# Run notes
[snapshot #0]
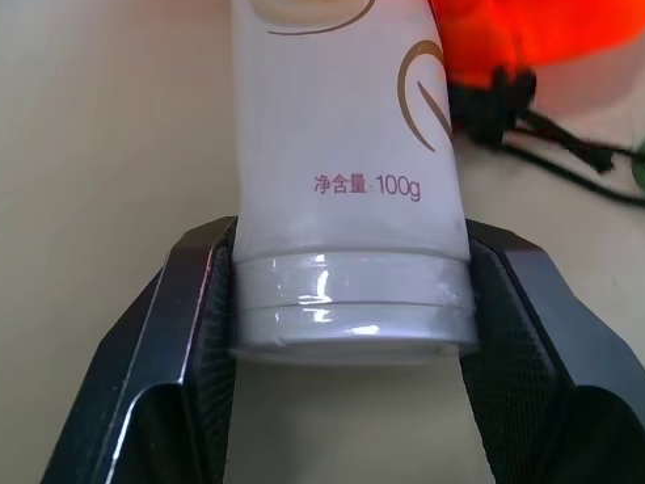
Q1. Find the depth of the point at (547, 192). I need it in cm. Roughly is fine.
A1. Roughly 12 centimeters.

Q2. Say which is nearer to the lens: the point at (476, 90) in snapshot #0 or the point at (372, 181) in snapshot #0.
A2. The point at (372, 181) in snapshot #0.

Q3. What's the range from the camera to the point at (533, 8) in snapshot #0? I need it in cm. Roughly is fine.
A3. Roughly 11 centimeters.

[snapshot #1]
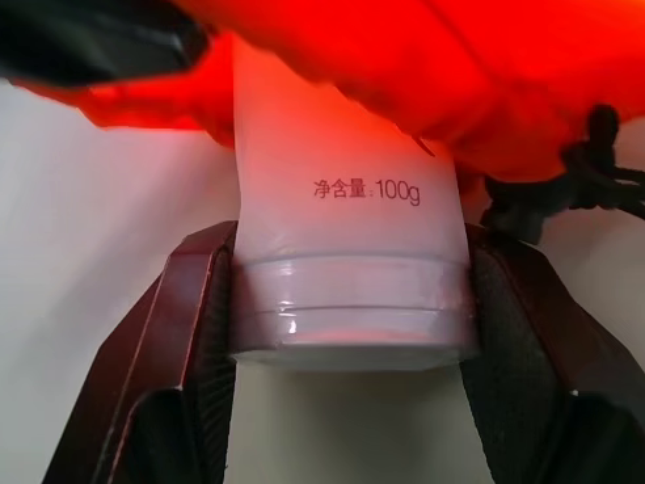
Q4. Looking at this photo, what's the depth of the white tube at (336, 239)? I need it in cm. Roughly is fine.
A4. Roughly 8 centimeters.

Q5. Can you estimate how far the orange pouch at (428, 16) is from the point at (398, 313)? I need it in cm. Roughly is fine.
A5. Roughly 4 centimeters.

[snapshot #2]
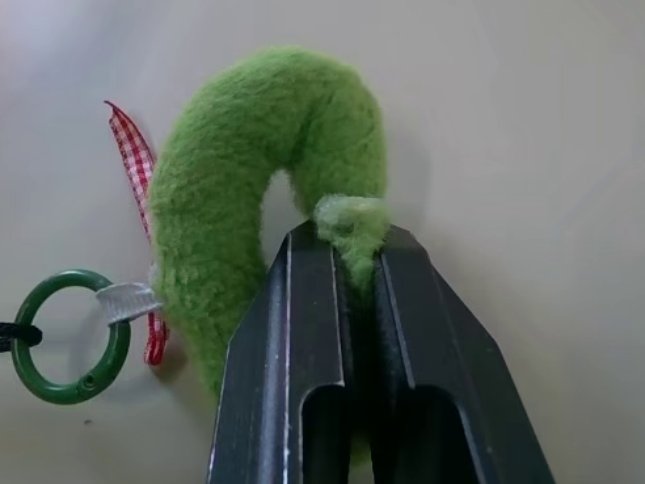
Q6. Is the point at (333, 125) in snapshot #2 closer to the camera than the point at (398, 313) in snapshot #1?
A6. No.

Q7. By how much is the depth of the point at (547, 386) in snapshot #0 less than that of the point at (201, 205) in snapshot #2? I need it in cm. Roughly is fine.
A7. 2 centimeters.

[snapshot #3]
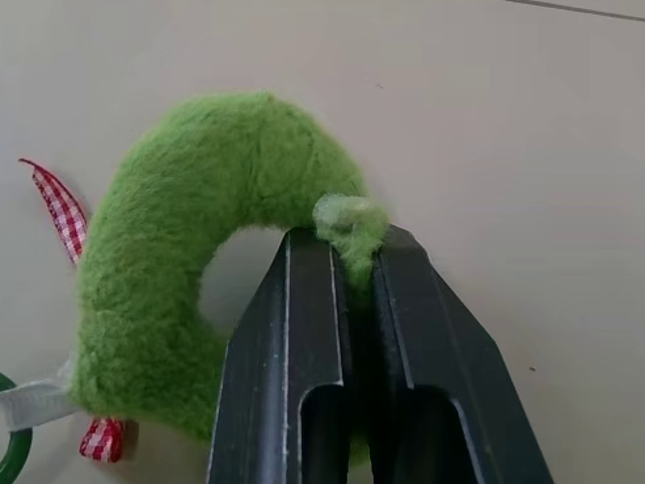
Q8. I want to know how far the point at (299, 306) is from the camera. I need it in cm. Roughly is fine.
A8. Roughly 7 centimeters.

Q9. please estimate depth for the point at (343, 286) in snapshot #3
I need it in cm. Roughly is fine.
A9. Roughly 8 centimeters.

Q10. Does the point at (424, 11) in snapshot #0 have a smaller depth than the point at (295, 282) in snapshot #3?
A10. No.

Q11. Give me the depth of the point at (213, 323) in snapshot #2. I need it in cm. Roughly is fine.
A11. Roughly 8 centimeters.

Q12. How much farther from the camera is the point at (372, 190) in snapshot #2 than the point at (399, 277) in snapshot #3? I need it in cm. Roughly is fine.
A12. 2 centimeters.

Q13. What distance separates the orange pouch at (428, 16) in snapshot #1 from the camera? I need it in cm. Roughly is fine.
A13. Roughly 6 centimeters.

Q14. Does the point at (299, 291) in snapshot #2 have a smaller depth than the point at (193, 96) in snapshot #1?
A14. Yes.

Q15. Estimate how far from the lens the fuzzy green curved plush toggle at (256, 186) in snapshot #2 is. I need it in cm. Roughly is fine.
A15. Roughly 9 centimeters.

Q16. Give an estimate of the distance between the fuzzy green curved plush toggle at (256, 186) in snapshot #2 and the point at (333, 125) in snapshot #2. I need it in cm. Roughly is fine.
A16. Roughly 2 centimeters.

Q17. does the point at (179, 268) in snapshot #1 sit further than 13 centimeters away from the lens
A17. No.

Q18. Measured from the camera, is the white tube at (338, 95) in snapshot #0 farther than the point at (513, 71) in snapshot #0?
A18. No.

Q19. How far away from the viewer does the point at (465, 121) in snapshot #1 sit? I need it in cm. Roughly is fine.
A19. Roughly 7 centimeters.

